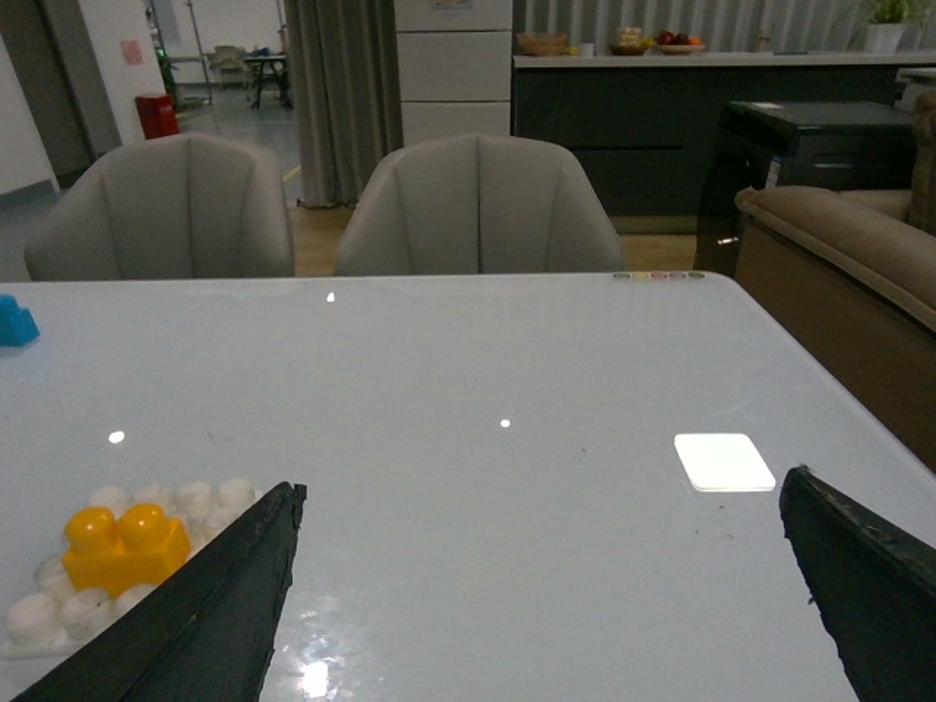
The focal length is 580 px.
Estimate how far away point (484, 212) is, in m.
0.984
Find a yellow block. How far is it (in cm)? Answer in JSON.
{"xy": [123, 547], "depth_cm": 36.5}
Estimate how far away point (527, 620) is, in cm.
37.9
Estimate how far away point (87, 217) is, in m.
1.024
